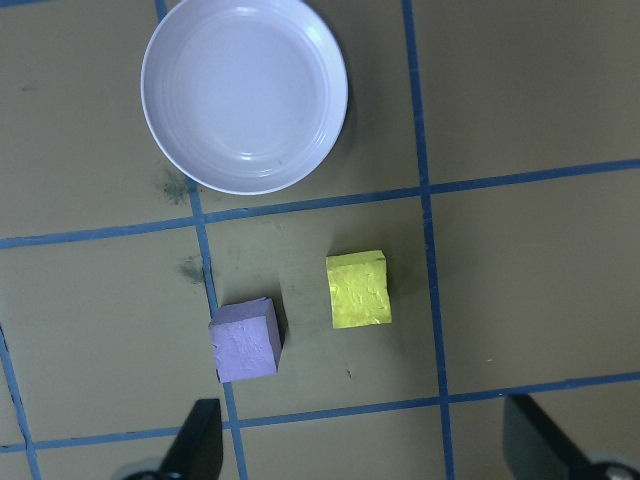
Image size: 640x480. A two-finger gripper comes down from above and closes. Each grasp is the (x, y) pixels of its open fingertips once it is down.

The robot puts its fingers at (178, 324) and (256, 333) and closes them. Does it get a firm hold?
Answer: No

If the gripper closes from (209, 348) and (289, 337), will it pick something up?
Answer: Yes

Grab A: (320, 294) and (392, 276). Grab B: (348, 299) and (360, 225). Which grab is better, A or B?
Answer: A

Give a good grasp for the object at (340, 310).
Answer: [[320, 290], [395, 282]]

